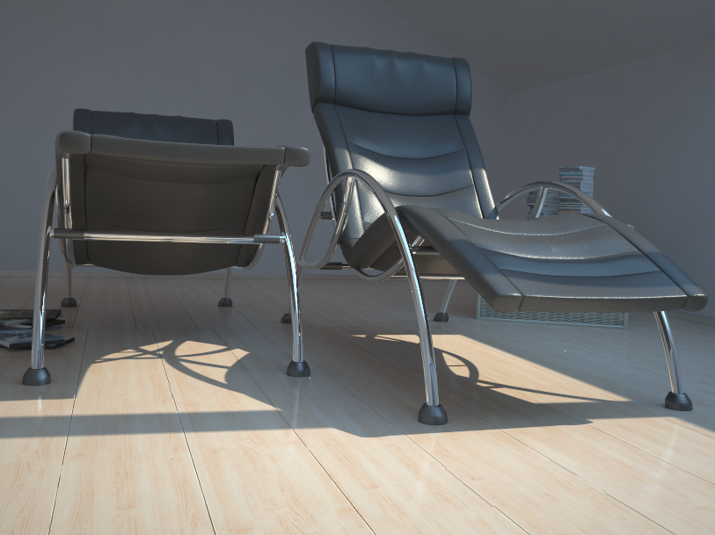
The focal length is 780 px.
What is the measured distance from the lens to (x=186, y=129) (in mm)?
3748

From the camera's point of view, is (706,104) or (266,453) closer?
(266,453)

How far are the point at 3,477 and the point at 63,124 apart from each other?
13.8 ft

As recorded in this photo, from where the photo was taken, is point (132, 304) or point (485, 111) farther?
point (485, 111)

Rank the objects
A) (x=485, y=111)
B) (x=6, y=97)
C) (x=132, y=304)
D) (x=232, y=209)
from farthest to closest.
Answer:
(x=485, y=111)
(x=6, y=97)
(x=132, y=304)
(x=232, y=209)

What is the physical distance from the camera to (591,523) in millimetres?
1347

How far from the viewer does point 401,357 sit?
2844 millimetres

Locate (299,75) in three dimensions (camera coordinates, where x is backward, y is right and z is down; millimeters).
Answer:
(-5691, -421, -1396)

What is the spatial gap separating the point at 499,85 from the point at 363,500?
17.0ft

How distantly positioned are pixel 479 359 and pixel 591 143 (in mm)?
2772

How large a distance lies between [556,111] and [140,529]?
486 cm

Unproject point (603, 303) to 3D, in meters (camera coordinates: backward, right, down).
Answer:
(-1.91, 0.61, 0.09)

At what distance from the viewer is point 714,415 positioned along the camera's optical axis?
6.97 feet

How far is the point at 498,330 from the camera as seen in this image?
358 centimetres

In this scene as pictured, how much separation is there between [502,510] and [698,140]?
3375 millimetres

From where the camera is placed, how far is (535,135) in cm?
581

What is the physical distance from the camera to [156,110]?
5417mm

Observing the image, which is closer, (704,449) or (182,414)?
(704,449)

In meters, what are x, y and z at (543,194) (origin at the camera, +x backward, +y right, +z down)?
(-2.92, 0.70, -0.28)

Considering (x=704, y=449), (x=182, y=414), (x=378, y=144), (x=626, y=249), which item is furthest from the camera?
(x=378, y=144)

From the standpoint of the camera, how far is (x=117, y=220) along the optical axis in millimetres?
2713

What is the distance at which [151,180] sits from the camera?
251 cm

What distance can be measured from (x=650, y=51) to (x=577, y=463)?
350cm
